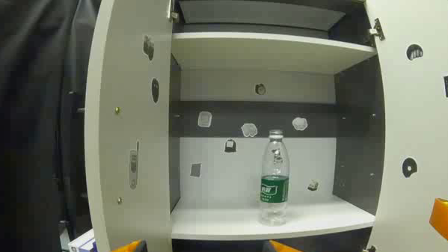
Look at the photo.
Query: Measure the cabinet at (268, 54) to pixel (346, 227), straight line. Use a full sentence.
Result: The real-world distance between the cabinet at (268, 54) and pixel (346, 227) is approximately 19.3 inches.
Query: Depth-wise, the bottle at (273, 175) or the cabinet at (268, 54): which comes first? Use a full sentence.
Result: Comparing how far the bottle at (273, 175) and the cabinet at (268, 54) are from the camera, the nearer is the bottle.
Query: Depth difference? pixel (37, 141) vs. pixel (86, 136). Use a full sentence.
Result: The distance from the camera to pixel (37, 141) exceeds that to pixel (86, 136) by 16.0 inches.
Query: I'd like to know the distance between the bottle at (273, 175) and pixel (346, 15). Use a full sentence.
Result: From the bottle at (273, 175) to pixel (346, 15) it is 21.9 inches.
